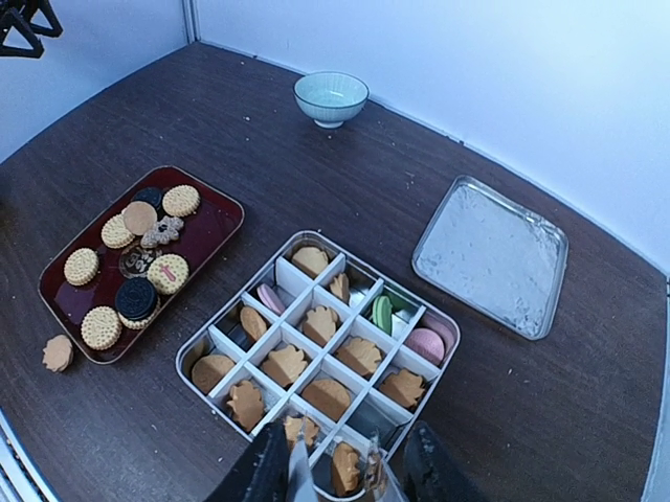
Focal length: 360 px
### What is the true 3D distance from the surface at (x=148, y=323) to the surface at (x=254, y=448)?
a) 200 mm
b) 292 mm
b) 292 mm

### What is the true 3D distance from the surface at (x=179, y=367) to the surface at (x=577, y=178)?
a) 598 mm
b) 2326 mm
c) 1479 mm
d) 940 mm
a) 598 mm

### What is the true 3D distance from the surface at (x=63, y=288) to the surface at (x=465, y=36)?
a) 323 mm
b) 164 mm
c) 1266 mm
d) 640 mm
d) 640 mm

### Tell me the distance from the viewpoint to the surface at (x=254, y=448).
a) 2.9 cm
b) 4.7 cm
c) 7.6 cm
c) 7.6 cm

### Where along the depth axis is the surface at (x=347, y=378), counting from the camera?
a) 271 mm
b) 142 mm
a) 271 mm

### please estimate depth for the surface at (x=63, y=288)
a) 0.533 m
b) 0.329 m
b) 0.329 m

